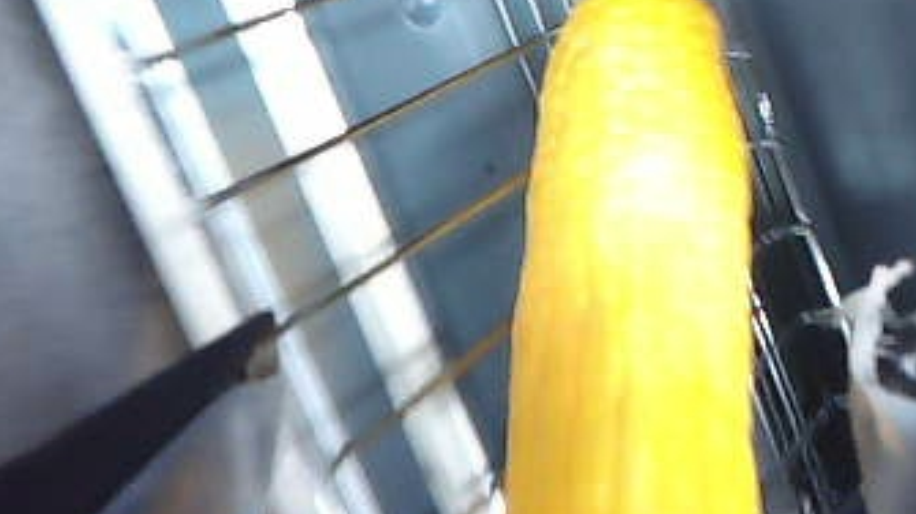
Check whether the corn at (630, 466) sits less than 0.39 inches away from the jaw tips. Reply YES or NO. NO.
